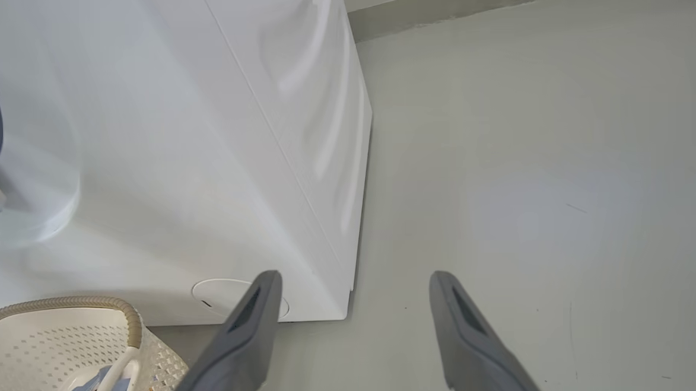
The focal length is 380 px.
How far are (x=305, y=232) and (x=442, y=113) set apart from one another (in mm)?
416

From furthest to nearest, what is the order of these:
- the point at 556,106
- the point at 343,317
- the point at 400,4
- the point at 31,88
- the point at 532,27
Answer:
1. the point at 400,4
2. the point at 532,27
3. the point at 556,106
4. the point at 343,317
5. the point at 31,88

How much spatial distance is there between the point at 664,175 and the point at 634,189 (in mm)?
41

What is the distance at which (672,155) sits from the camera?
0.460 metres

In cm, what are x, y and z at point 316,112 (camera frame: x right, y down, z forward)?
(-3.2, -8.5, 39.0)

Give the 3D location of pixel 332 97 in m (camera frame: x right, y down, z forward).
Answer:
(-0.018, -0.115, 0.448)

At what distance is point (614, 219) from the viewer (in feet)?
1.399

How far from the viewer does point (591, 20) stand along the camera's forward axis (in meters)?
0.706

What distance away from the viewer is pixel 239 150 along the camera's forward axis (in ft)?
0.813

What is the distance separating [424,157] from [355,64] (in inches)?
7.16

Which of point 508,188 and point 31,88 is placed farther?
point 508,188

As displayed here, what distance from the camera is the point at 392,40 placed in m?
0.887

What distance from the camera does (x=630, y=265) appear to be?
0.385 metres

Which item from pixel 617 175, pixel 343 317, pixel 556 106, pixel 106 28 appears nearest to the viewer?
pixel 106 28

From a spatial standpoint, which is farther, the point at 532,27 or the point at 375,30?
the point at 375,30

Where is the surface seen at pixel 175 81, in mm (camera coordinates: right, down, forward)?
(-95, -63, 207)

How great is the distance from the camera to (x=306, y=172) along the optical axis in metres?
0.347

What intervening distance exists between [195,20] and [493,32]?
0.721 m

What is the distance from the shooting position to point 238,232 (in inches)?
12.13

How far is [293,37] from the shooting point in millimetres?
348

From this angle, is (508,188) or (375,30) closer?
(508,188)

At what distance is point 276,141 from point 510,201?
0.333 metres

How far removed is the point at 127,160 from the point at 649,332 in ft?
1.545
